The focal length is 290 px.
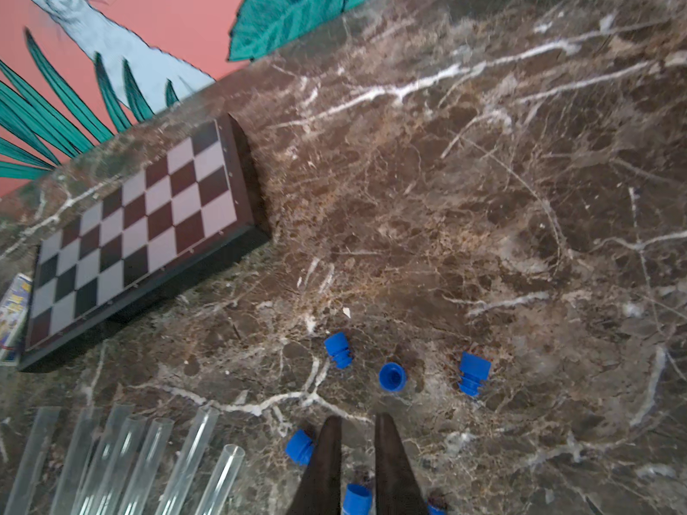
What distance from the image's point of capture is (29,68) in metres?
0.392

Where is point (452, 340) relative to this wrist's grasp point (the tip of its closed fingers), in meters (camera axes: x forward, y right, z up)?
(0.089, 0.067, 0.002)

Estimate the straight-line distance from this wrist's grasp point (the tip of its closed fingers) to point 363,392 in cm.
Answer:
10.4

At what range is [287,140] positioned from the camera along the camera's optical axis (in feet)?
0.996

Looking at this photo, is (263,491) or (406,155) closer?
(263,491)

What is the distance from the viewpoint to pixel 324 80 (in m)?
0.314

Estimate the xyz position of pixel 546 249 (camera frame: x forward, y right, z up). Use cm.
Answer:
(18.1, 13.1, 0.5)

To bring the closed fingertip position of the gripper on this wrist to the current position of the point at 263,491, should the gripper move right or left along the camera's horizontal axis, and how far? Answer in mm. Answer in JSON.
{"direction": "left", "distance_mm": 58}

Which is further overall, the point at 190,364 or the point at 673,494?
the point at 190,364

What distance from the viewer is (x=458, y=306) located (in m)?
0.189

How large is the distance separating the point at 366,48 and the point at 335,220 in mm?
188

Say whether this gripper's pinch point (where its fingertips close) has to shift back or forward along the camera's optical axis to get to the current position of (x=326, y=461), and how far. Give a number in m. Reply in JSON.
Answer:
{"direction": "back", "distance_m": 0.023}

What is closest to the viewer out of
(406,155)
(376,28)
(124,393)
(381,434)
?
(381,434)

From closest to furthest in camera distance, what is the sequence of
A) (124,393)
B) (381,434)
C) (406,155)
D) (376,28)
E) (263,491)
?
1. (381,434)
2. (263,491)
3. (406,155)
4. (124,393)
5. (376,28)

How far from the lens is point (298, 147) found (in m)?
0.293

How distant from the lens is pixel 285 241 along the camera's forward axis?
0.260m

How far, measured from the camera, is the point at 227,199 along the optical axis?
0.262m

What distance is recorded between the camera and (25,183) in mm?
539

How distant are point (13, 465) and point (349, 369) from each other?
14.09 inches

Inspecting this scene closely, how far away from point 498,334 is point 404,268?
0.240ft

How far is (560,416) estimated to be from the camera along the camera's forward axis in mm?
151

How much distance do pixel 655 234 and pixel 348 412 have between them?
0.698 ft

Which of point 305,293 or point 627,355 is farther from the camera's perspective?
point 305,293

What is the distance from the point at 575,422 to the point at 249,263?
0.252 m

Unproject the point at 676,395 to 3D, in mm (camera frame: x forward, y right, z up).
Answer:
(137, 167, -64)

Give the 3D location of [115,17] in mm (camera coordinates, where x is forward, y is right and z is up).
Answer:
(358, -269, 265)

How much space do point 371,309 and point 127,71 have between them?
461mm
